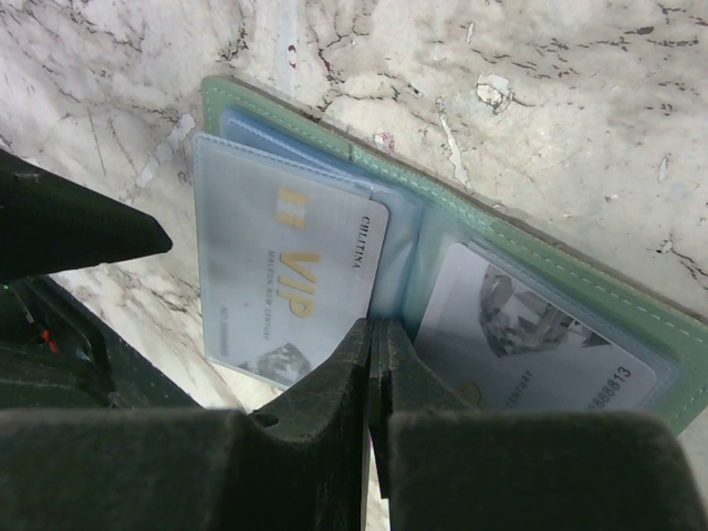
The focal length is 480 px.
Prompt: I'm wondering how far the spot at (695, 107) is from the spot at (199, 114). (in cm)
Response: roughly 15.0 centimeters

Prompt: farther from camera: the spot at (372, 333) than the spot at (199, 114)?
Response: no

Prompt: When you look at this photo, can you tell me which of the two, the spot at (115, 346) or the spot at (616, 131), is positioned farther away from the camera that took it?
Response: the spot at (115, 346)

Prompt: Give me the depth of the spot at (695, 107). (in cm)
Response: roughly 8.0 centimeters

Prompt: How far off is the spot at (65, 236) from whoever took this picture? (in cm)
Response: roughly 14.9 centimeters

Prompt: need distance the spot at (65, 236) to the spot at (616, 131)
(in cm)
Response: roughly 15.0 centimeters

Prompt: What's the camera depth reading for the spot at (191, 90)? (in cm)
Response: roughly 17.1 centimeters

Prompt: Distance from the spot at (115, 346) to the spot at (372, 333)? (in cm)
Response: roughly 27.3 centimeters

